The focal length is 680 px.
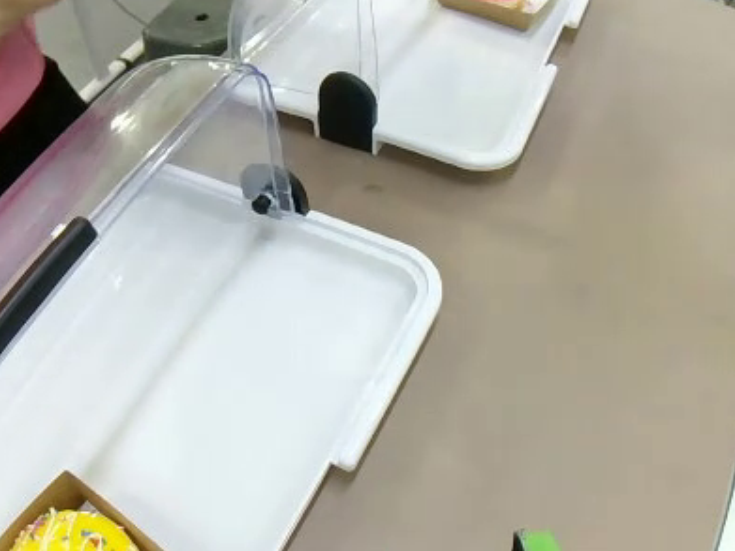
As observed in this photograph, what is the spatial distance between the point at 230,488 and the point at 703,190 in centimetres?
50.7

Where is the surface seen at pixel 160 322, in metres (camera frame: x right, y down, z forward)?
(-0.157, 0.034, 0.501)

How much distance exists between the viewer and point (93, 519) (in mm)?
376

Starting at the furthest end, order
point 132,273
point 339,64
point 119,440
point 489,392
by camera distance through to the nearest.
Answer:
point 339,64
point 132,273
point 489,392
point 119,440

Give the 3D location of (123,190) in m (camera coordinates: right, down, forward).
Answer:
(-0.128, -0.047, 0.343)

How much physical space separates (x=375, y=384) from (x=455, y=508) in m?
0.099

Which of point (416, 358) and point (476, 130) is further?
point (476, 130)

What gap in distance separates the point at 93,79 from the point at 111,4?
47.9 centimetres

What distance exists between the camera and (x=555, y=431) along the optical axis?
459mm

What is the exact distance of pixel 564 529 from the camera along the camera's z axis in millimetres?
418

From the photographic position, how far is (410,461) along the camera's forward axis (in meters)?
0.444

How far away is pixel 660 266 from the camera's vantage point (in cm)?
55.0

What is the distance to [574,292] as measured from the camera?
0.531m

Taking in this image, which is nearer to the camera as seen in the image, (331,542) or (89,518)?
(89,518)

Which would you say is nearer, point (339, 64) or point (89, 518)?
point (89, 518)

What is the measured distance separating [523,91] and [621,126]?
106mm

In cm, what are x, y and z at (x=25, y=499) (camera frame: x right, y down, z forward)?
(-23.8, 15.3, 41.4)

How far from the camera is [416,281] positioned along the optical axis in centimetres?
50.2

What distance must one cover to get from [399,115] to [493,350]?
25.7 cm

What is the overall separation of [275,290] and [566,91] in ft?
1.264

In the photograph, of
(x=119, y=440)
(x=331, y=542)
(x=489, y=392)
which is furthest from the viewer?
(x=489, y=392)

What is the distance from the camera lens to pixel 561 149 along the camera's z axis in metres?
0.629

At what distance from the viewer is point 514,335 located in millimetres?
506
